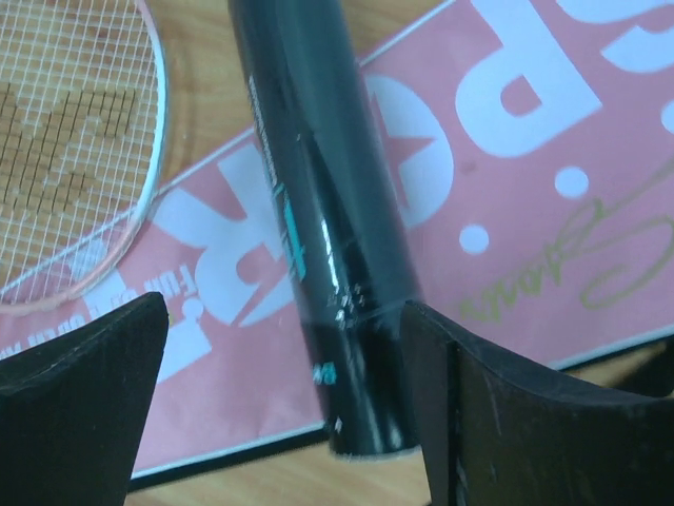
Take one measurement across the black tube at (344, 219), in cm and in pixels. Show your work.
Physical size: about 5.9 cm
Edge pixels: (282, 234), (396, 207)
Size in the image = sqrt((396 - 282)^2 + (234 - 207)^2) = 117 px
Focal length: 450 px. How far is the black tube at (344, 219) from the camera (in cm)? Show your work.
Distance from the camera = focal length * physical size / size in the image = 450 * 5.9 / 117 = 22.7 cm
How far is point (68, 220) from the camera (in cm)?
28.8
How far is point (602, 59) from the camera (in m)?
0.270
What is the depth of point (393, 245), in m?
0.221
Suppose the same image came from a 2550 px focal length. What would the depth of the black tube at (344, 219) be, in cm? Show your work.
Distance from the camera = focal length * physical size / size in the image = 2550 * 5.9 / 117 = 128.6 cm
